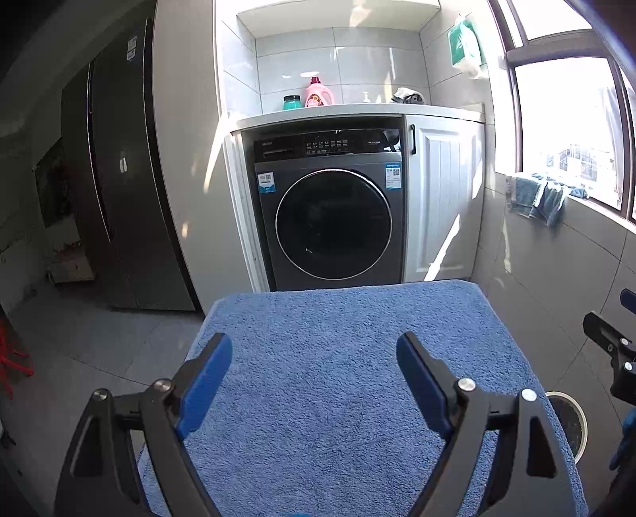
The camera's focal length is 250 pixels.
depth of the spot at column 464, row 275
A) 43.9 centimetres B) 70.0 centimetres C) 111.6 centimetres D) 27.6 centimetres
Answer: C)
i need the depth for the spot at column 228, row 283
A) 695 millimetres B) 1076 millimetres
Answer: B)
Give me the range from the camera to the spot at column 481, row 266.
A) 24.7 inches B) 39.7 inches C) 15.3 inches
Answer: B)
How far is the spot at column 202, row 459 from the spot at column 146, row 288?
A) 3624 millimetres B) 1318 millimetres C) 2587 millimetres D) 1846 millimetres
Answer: B)
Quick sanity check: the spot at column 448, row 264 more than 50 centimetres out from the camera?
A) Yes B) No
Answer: A)
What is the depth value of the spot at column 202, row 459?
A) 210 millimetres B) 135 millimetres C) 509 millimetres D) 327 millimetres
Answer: A)
